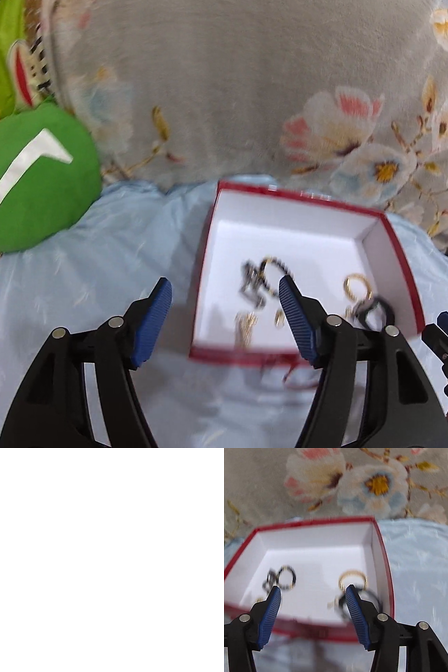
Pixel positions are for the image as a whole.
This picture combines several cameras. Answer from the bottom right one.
Tell me the distance from the camera to the point at [303, 462]. Answer in mm.
Answer: about 300 millimetres
Which is farther out, the point at [267, 479] or the point at [378, 448]?
Answer: the point at [267, 479]
Say the depth of the point at [266, 534]. Answer in mm.
Answer: about 379 millimetres
Is the grey floral blanket at [336, 464] less than 200 millimetres from the camera?
Answer: no
Which one is more distant from the lens: the point at [350, 482] or the point at [235, 606]?
Answer: the point at [350, 482]
What's the range from the camera to the point at [288, 575] in mm?
Answer: about 346 millimetres
The grey floral blanket at [336, 464] is how far from the point at [378, 448] in mm?
Answer: about 117 millimetres
